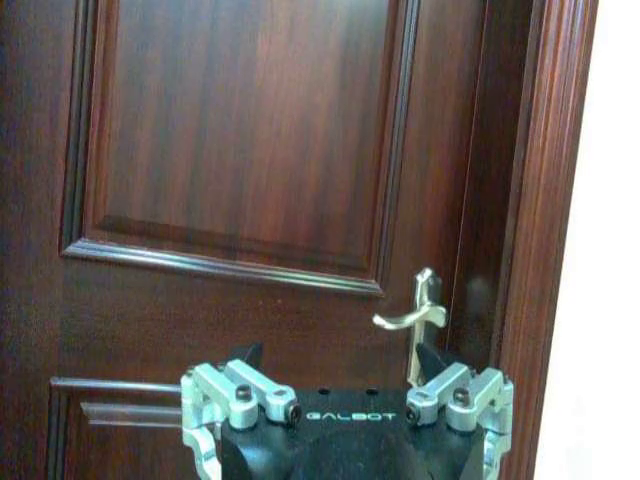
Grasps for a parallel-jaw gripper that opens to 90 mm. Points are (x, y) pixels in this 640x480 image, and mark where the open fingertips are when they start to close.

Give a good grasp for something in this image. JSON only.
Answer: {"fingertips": [[405, 293], [405, 332]]}

